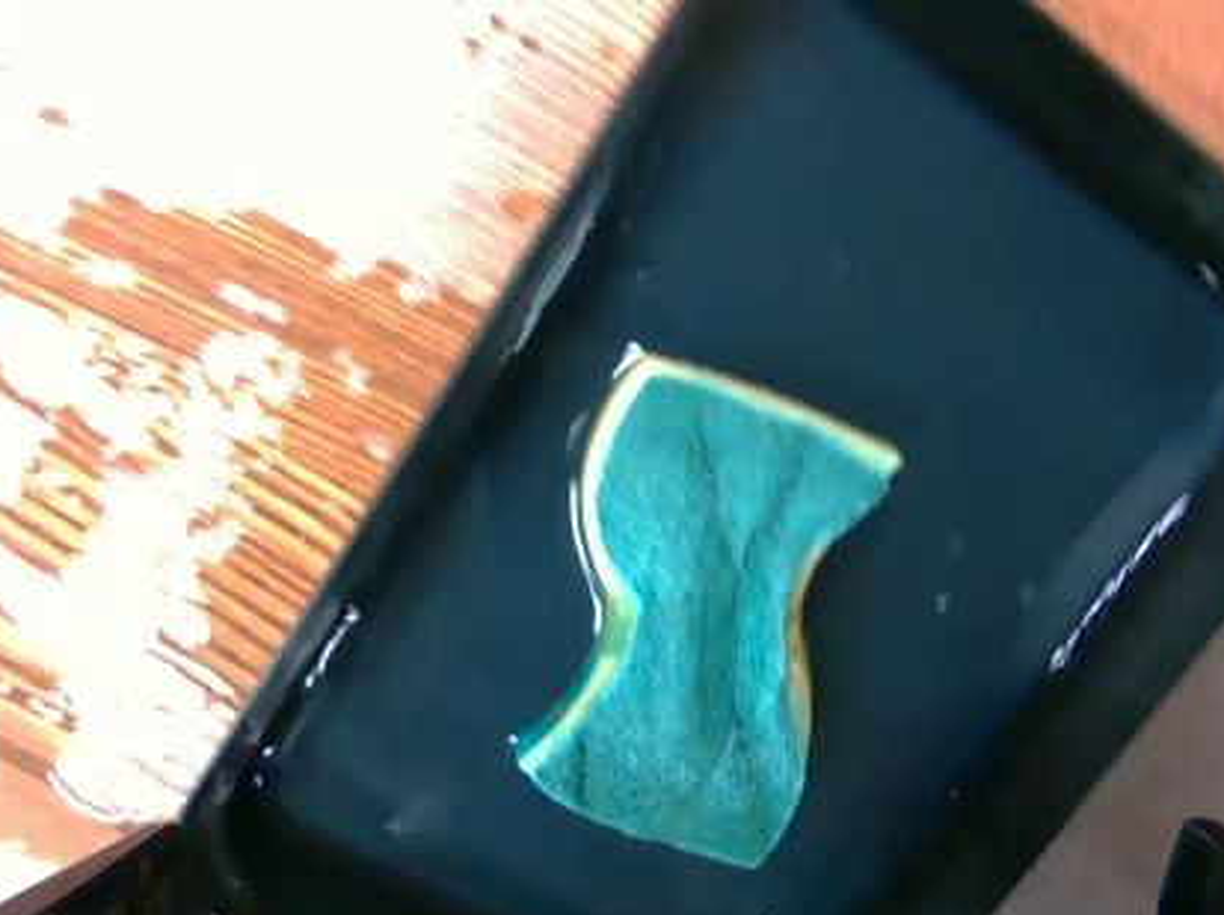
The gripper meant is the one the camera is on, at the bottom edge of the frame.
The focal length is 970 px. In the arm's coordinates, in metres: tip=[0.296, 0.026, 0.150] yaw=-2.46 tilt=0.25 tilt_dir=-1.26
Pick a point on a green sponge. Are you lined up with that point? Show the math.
Green sponge: at (727, 478)
Where the gripper would land: (630, 558)
Error right in the image ~ 0.022 m
Error up in the image ~ 0.018 m
Image right, in the arm's axes = (cos(yaw), sin(yaw)) = (cos(-2.46), sin(-2.46)) = (-0.777, -0.630)
Image up, in the arm's axes = (-sin(yaw), cos(yaw)) = (0.630, -0.777)
Move = error right * image right + error up * image up = 0.022 * (-0.777, -0.630) + 0.018 * (0.630, -0.777) = (-0.006, -0.028) m
Goal = tip + move = (0.296, 0.026) + (-0.006, -0.028) = (0.290, -0.002) m
Length of the move = sqrt((-0.006)**2 + (-0.028)**2) = 0.029 m
Lined up (within 0.02 m)? 0.029 >= 0.02, so no
